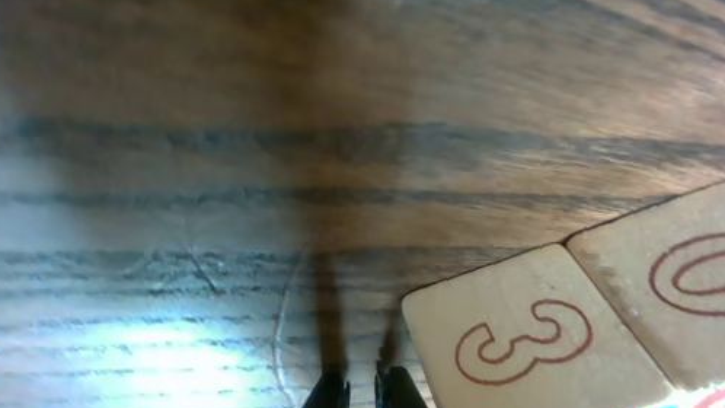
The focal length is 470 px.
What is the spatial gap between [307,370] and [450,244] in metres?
0.038

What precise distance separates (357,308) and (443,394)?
2.1cm

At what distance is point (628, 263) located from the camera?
0.244ft

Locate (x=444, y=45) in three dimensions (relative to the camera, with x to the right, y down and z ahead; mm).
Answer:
(10, -18, 56)

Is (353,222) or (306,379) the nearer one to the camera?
(353,222)

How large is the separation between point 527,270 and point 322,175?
39 millimetres

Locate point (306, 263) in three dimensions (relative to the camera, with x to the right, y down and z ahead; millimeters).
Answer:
(-9, 9, 73)

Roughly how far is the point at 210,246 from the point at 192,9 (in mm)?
32

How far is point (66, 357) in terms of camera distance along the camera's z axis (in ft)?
0.246

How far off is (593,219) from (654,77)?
0.082 ft

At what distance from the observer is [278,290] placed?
2.97 inches

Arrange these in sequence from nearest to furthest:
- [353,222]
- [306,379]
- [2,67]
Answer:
[2,67] → [353,222] → [306,379]

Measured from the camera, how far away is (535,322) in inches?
2.82

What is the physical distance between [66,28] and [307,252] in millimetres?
41

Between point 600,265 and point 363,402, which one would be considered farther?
point 363,402

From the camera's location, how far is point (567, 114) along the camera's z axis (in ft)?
0.215

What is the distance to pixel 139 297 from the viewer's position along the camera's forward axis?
7.0 centimetres

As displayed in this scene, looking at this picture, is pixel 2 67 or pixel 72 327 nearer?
pixel 2 67

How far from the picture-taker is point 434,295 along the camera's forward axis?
0.080 meters

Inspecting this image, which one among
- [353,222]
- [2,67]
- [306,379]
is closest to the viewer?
[2,67]

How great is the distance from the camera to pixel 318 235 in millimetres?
70

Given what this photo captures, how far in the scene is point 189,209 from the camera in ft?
0.206

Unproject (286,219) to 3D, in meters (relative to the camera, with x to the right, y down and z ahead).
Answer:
(-0.011, 0.002, 0.067)
